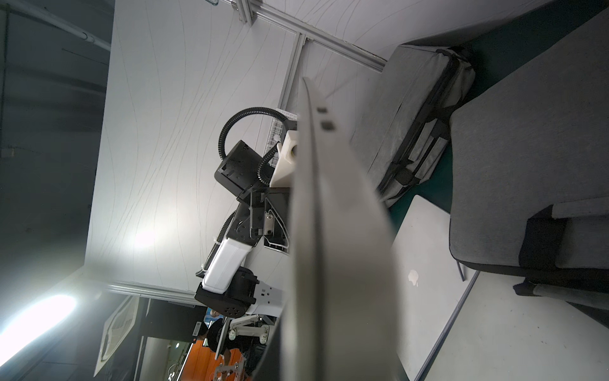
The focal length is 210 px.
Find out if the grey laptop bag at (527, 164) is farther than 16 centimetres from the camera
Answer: yes
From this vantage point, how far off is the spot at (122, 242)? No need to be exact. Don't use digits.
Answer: eighty centimetres
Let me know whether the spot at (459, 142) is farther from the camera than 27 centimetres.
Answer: yes
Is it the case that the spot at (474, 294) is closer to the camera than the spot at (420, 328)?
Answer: yes
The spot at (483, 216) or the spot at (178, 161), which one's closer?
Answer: the spot at (483, 216)
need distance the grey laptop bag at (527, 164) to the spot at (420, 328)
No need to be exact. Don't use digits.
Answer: thirty-three centimetres
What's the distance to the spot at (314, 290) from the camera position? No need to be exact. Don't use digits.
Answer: eight centimetres
